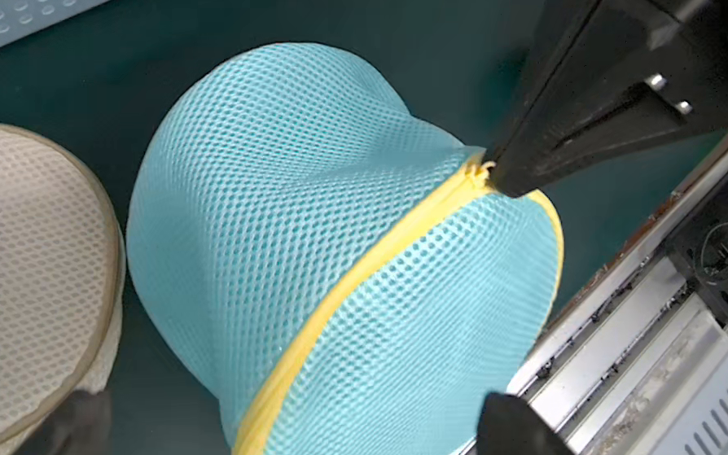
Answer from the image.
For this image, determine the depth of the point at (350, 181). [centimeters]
19.3
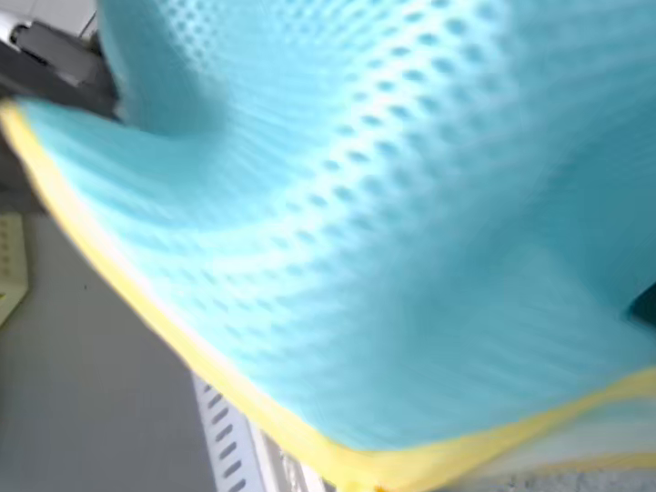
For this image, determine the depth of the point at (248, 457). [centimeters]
37.8
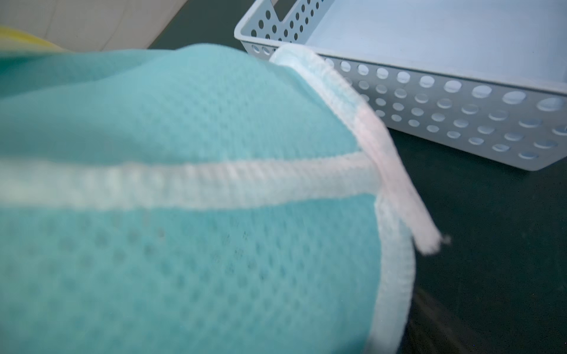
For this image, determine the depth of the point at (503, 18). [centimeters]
21.6
